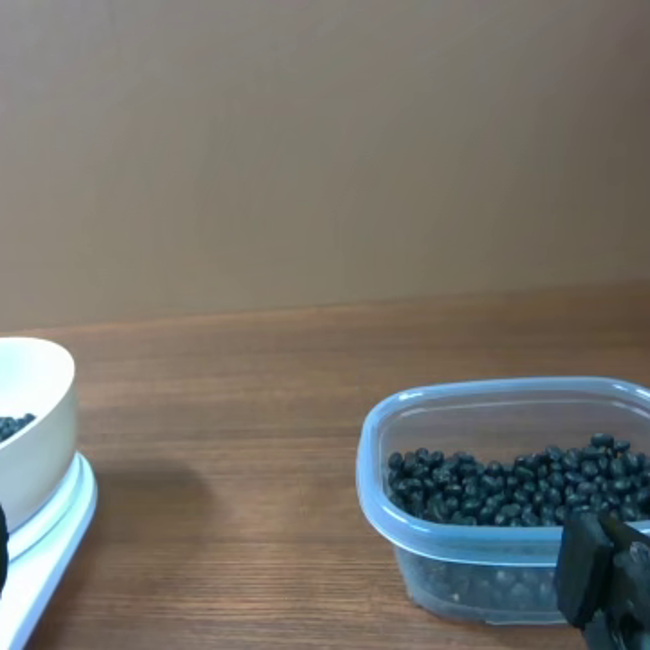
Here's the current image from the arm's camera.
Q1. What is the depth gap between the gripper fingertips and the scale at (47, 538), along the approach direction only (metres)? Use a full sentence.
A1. Counting only the direction the gripper points, the scale at (47, 538) is ahead of the jaw tips by 0.178 m.

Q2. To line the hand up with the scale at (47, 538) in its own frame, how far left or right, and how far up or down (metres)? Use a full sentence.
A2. In the tool frame, pointing the fingers straight at the scale at (47, 538) calls for a shift of 0.140 m to the left and 0.178 m down.

